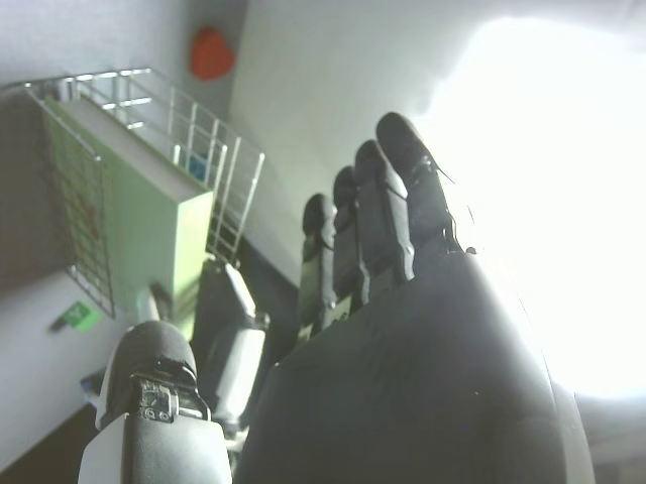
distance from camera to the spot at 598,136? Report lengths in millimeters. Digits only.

306

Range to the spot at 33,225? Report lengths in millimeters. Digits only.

310

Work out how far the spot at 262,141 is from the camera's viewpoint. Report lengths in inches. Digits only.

17.8

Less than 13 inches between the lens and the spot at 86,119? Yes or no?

yes

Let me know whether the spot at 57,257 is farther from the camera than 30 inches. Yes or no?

no

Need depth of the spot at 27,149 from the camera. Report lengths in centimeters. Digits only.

26.5

